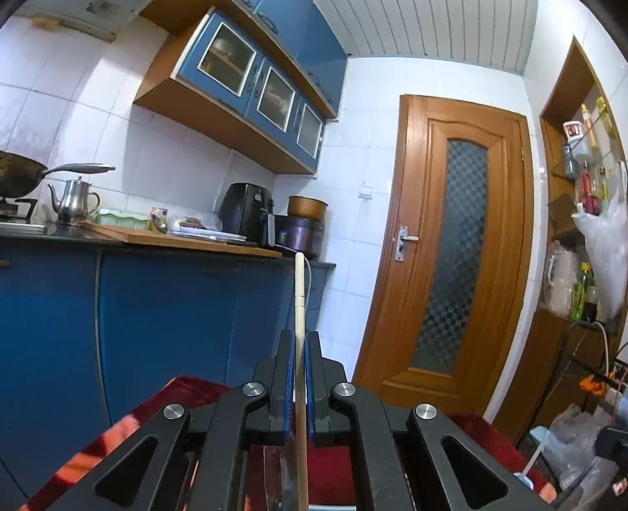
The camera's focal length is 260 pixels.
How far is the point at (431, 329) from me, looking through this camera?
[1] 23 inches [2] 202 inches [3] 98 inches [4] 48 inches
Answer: 4
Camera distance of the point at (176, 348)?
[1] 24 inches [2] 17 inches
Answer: 1
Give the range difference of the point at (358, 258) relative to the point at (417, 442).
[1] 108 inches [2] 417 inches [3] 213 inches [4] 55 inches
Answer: 4
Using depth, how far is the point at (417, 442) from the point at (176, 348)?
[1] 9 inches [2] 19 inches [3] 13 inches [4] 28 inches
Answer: 4
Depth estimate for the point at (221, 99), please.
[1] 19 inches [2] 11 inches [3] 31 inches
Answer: 3
